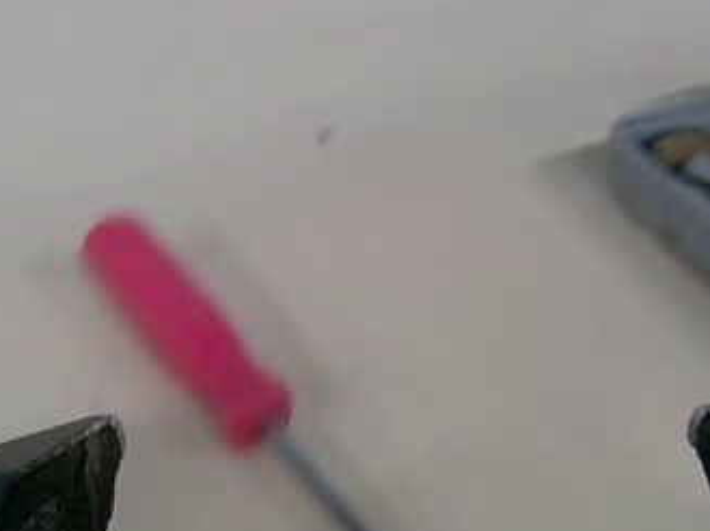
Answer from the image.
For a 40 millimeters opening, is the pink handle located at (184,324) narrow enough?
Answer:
yes
